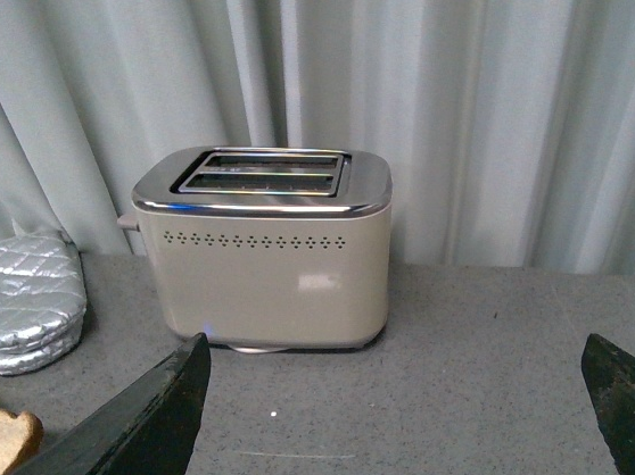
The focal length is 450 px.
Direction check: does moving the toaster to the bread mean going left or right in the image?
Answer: left
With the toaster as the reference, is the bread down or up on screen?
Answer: down
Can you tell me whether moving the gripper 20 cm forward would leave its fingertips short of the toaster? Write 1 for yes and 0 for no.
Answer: 1
